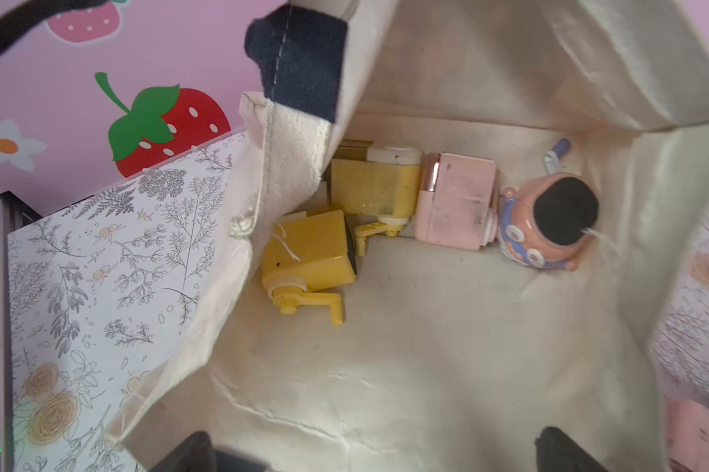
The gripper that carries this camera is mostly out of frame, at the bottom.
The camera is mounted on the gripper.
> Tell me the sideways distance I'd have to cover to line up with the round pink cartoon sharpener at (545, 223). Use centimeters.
Roughly 12.7cm to the right.
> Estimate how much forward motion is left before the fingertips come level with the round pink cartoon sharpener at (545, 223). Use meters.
0.174m or so.
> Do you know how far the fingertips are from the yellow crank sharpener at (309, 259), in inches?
The yellow crank sharpener at (309, 259) is 8.1in away.
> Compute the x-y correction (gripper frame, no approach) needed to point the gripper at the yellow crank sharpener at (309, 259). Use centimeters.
It's 5.7cm to the left and 3.6cm down.
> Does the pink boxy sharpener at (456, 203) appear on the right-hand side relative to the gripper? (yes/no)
Yes.
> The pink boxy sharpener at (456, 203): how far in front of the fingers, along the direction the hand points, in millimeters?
216mm in the pointing direction.
